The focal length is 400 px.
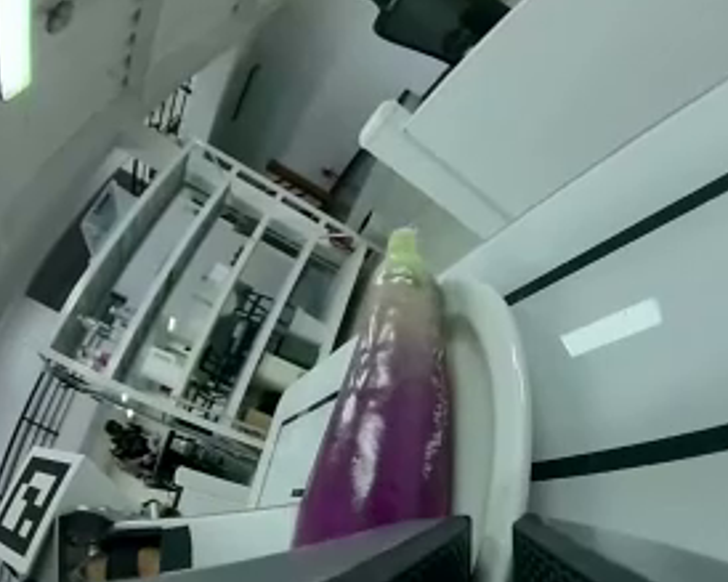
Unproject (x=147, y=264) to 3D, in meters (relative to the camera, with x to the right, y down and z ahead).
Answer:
(-1.555, -0.198, 2.889)

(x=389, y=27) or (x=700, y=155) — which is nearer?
(x=700, y=155)

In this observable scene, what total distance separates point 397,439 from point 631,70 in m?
0.185

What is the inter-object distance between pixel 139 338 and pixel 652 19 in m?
2.851

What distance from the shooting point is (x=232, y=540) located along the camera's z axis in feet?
0.519

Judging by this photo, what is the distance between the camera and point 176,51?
350.6cm

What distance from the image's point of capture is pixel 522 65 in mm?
170

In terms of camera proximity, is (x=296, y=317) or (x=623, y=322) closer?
(x=623, y=322)

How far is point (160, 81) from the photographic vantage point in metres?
3.531

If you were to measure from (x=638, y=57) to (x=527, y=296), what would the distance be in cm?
11.9

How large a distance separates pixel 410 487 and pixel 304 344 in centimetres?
285.1

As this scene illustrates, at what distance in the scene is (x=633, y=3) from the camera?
4.77 inches

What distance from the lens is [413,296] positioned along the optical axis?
0.611ft

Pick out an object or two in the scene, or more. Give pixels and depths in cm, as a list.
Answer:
- eggplant (378,421): 14.2 cm

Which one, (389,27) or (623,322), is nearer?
(623,322)

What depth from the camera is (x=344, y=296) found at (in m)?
3.222

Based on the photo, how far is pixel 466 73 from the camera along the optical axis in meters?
0.189

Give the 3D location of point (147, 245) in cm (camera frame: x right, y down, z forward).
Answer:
(-159.7, -33.5, 296.2)
